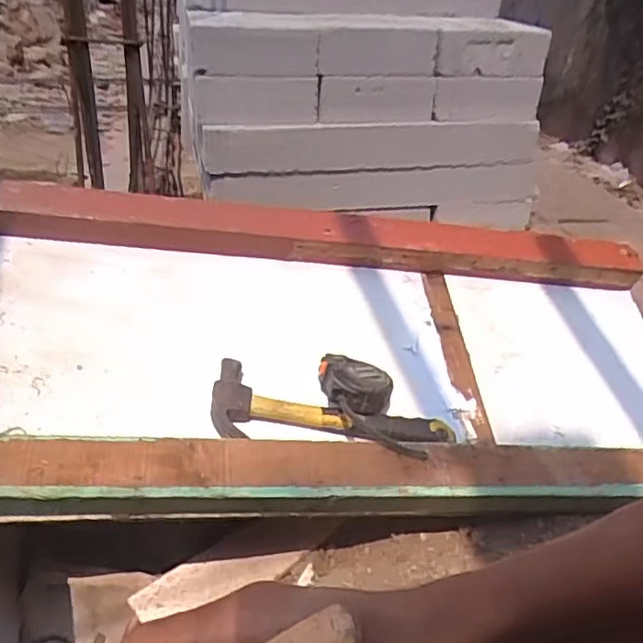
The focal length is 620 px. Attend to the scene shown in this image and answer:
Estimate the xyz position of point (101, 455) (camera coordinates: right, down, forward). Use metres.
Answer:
(-0.191, 0.116, 0.538)

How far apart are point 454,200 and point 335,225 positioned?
0.443 metres

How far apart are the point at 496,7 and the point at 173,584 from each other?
130.2cm

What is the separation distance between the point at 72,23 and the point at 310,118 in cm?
41.9

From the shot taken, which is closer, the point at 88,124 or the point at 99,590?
the point at 99,590

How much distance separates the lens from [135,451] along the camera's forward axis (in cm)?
54.5

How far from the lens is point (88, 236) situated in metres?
0.742

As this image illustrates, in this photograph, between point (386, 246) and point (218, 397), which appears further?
point (386, 246)

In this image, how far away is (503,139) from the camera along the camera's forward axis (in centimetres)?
115.3

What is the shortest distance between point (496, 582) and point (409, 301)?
57.9 centimetres

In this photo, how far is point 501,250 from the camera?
84.9 cm

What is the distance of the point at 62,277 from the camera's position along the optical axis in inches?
27.62

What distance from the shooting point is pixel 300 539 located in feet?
2.218

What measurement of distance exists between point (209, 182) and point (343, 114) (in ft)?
0.835

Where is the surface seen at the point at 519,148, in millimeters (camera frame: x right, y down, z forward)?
(374, -327, 1170)

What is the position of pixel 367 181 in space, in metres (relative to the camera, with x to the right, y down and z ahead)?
(0.082, -0.248, 1.098)

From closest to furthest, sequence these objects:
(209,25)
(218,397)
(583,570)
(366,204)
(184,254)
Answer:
(583,570) → (218,397) → (184,254) → (209,25) → (366,204)

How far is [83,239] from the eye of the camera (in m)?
0.742

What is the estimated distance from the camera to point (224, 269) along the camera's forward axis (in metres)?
0.777

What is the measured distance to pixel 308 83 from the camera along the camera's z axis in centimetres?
100.4

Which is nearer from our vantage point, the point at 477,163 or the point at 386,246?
the point at 386,246

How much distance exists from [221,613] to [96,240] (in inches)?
24.31

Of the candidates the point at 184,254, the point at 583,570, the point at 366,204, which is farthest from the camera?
the point at 366,204
